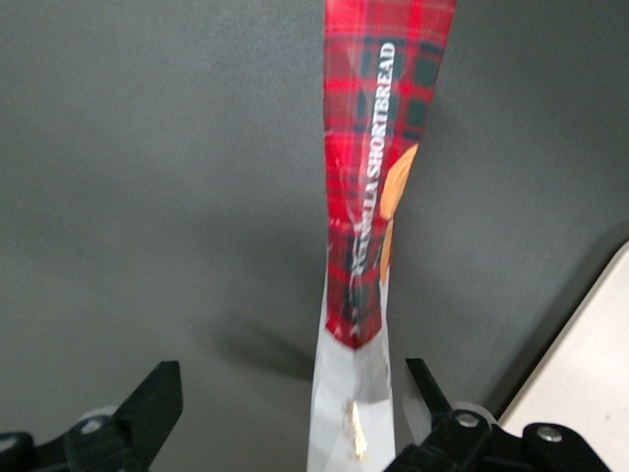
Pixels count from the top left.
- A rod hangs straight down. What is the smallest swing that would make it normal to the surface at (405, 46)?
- 8 deg
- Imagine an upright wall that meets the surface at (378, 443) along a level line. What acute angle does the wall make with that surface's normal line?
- 30 deg
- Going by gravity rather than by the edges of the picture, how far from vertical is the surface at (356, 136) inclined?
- 73 deg
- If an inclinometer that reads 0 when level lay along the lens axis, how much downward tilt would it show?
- 78 deg
